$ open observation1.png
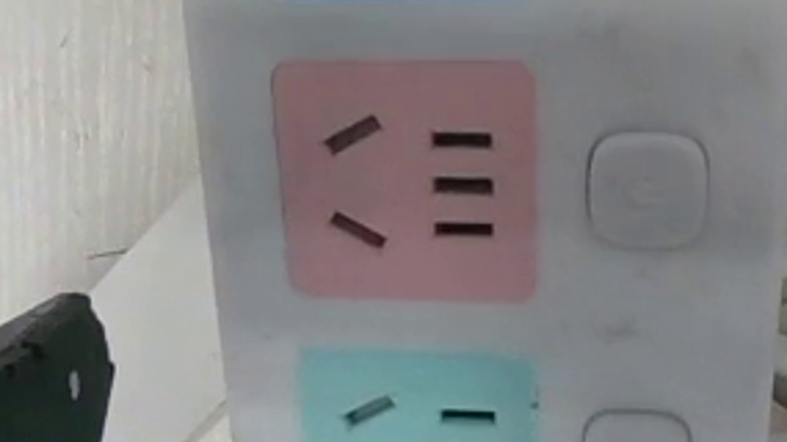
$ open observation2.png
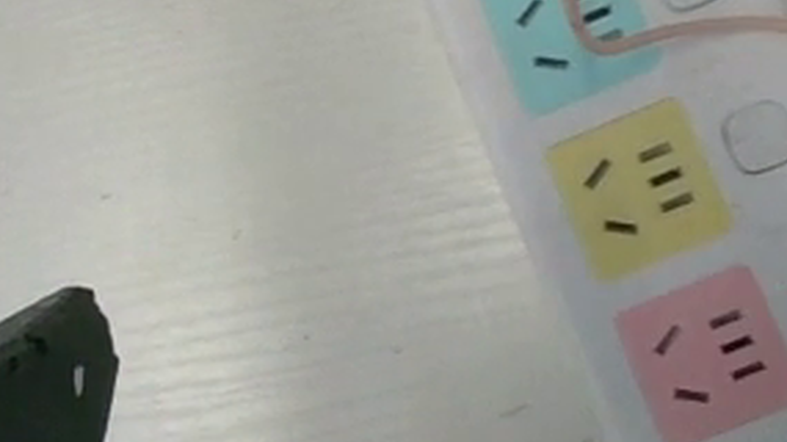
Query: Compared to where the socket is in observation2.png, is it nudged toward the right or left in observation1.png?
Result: left
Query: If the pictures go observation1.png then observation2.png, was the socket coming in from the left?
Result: yes
